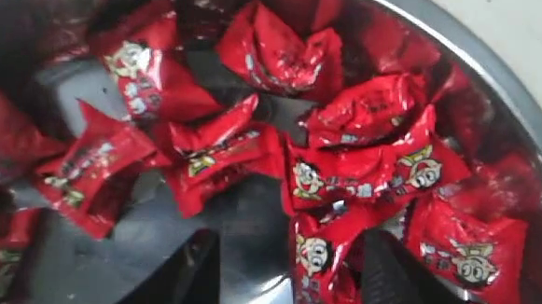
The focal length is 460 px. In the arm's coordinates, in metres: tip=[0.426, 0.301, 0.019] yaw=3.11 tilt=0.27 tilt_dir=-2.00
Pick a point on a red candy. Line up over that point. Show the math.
Red candy: at (259, 48)
Going straight down, the gripper lands at: (284, 229)
Gap right in the picture ≈ -0.010 m
Gap up in the picture ≈ 0.057 m
Picture right, in the arm's axes = (cos(yaw), sin(yaw)) = (cos(3.11), sin(3.11)) = (-1.000, 0.032)
Picture up, in the arm's axes = (-sin(yaw), cos(yaw)) = (-0.032, -1.000)
Move = gap right × picture right + gap up × picture up = -0.010 × (-1.000, 0.032) + 0.057 × (-0.032, -1.000) = (0.008, -0.057) m
New position = tip + move = (0.426, 0.301) + (0.008, -0.057) = (0.434, 0.244) m
Length of the move = √(0.008² + (-0.057)²) = 0.058 m
Lined up already (within 0.02 m)? 0.058 ≥ 0.02, so no
